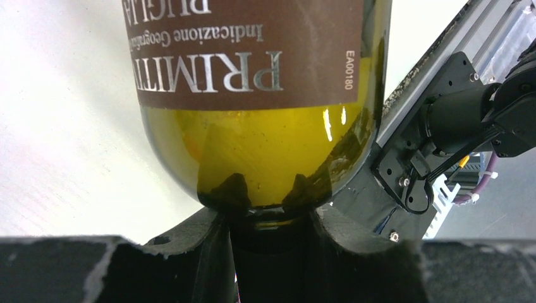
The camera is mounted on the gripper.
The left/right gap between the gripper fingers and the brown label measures 0.9 centimetres to the left.
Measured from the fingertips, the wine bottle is 8.5 centimetres away.
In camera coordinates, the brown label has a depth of 7.3 centimetres.
